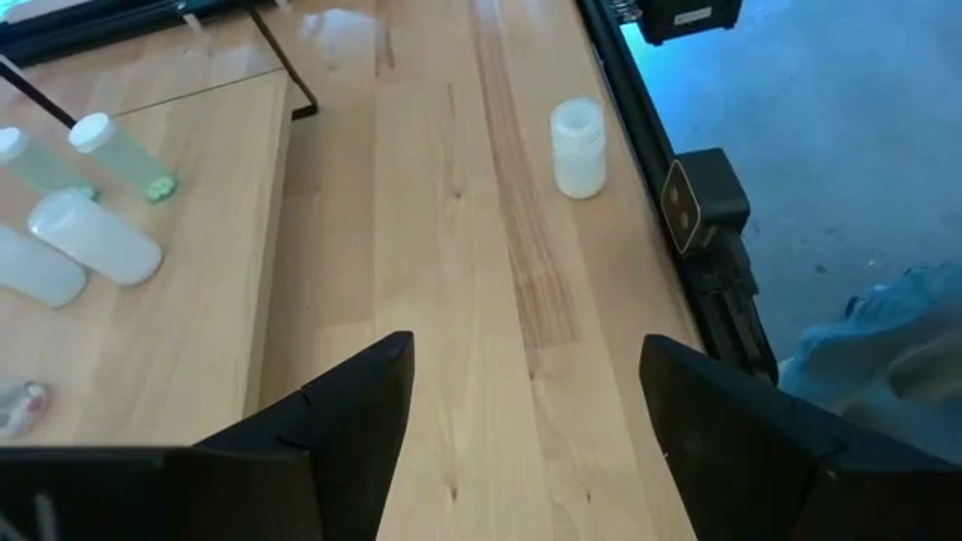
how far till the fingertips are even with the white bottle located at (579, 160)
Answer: 20.8 centimetres
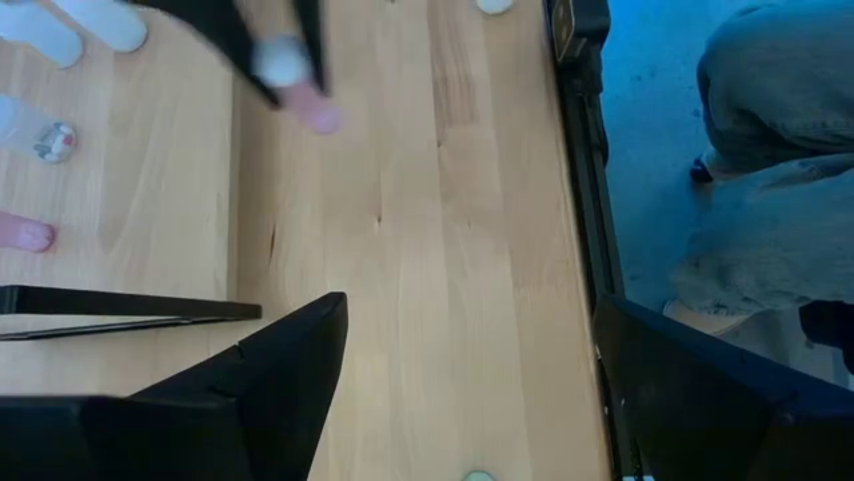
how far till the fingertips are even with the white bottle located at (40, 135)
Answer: 23.1 centimetres
